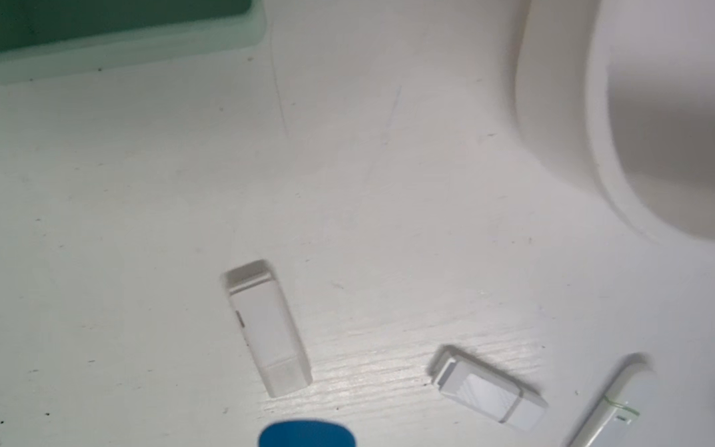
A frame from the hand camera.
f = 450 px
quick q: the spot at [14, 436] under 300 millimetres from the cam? Yes
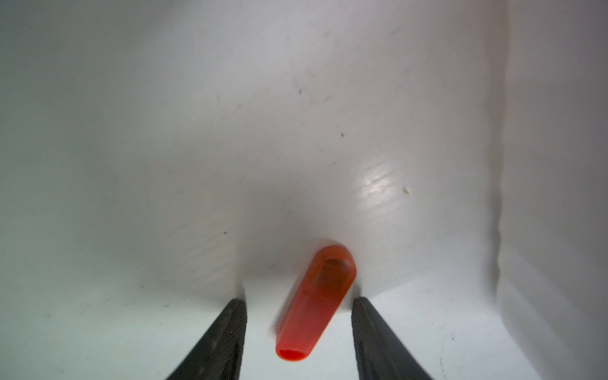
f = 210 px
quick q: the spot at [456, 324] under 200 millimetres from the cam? Yes
